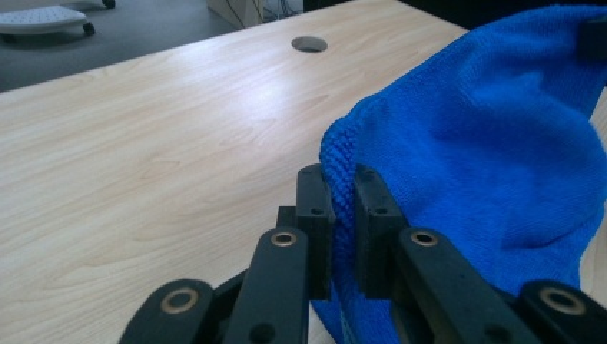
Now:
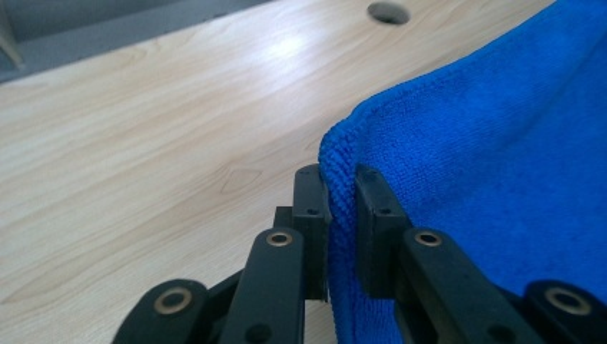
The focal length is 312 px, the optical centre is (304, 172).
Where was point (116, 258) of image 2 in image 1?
[40, 229]
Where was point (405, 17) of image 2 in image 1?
[323, 47]
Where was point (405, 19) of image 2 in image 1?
[323, 48]
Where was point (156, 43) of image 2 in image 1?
[104, 70]
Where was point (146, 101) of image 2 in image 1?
[88, 113]
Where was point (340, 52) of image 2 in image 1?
[262, 73]
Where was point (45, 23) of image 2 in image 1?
[26, 76]
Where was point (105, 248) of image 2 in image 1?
[32, 222]
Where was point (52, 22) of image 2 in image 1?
[34, 74]
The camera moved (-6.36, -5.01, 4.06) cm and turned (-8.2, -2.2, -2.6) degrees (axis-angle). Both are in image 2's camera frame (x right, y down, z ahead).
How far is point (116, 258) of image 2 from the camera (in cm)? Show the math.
Match in image 1: (40, 229)
Lens distortion: small
Without the rotation = (40, 229) rotated by (8.2, 2.2, 2.6) degrees = (62, 172)
Parallax in y = 172 - 258 = -86 px
Pixels from centre = 172 - 172 = 0 px
Depth = (focal length × move down - pixels from centre × move ahead) / parallax = (312 × (-5.01) - 0 × 4.06) / (-86) = (-1563.12 - 0) / (-86) = -1563.12 / (-86) = 18.2 cm
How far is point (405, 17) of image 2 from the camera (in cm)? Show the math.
Match in image 1: (323, 47)
Lens distortion: small
Without the rotation = (323, 47) rotated by (8.2, 2.2, 2.6) degrees = (344, -8)
Parallax in x = 344 - 405 = -61 px
Pixels from centre = 344 - 304 = 40 px
Depth = (focal length × move right - pixels from centre × move ahead) / parallax = (312 × (-6.36) - 40 × 4.06) / (-61) = (-1984.32 - 162.4) / (-61) = -2146.72 / (-61) = 35.2 cm
